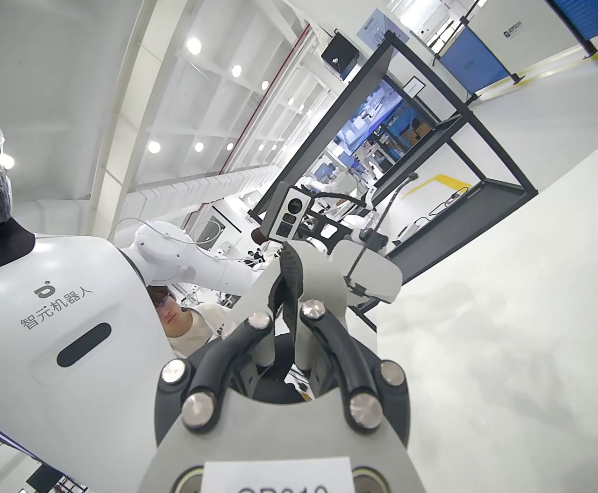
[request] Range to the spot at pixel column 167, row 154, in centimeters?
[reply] 382.2 cm
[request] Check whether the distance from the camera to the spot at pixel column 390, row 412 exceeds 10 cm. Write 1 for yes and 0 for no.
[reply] 0
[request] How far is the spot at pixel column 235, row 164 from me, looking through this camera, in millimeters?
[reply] 5236 mm
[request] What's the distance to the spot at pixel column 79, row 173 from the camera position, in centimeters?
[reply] 301.1 cm
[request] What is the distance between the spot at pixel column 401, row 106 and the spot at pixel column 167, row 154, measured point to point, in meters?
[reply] 3.731 m
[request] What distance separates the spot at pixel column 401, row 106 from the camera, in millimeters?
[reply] 2964 mm
